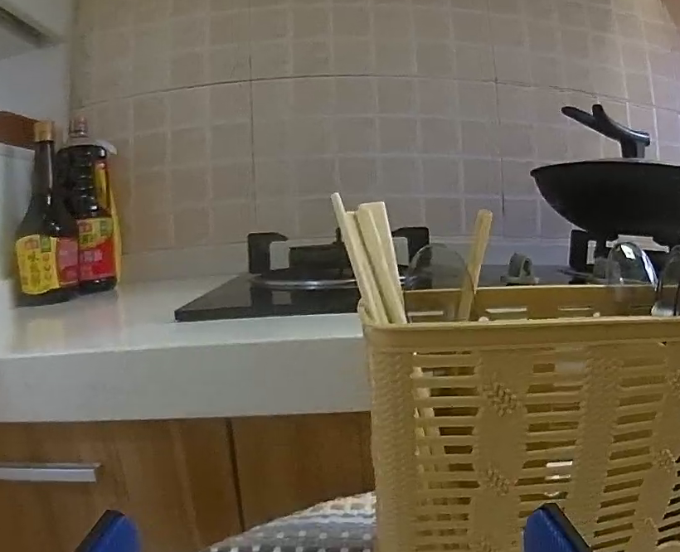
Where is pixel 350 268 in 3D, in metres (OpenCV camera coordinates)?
(0.012, -0.008, 0.582)

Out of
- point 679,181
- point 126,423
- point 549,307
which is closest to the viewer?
point 549,307

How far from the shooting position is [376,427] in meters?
0.20

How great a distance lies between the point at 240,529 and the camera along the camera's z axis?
1.138 ft

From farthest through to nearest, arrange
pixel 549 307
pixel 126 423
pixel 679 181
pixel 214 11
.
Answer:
pixel 214 11 > pixel 679 181 > pixel 126 423 > pixel 549 307

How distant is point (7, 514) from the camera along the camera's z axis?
33.0 cm

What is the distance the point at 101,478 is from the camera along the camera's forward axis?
333 mm

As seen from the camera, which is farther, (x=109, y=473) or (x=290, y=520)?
(x=109, y=473)

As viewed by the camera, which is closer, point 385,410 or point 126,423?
point 385,410

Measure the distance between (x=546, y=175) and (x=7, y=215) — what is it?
0.78 meters

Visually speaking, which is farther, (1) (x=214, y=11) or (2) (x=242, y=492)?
(1) (x=214, y=11)

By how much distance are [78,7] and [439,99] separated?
2.447 feet

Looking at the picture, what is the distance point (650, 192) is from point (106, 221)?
78.6 centimetres

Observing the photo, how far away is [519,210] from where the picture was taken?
3.035 feet

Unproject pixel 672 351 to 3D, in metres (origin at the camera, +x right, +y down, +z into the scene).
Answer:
(0.140, 0.025, 0.180)

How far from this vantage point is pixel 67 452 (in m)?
0.33

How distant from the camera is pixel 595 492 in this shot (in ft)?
0.62

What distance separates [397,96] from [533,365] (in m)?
0.81

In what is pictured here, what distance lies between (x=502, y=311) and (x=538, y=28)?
2.925ft

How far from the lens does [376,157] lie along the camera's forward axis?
0.91 m

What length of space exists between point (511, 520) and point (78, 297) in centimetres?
69.4

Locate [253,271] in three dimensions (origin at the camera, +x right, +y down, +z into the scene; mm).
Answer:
(-110, -7, 646)

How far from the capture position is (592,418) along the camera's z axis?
0.608 feet
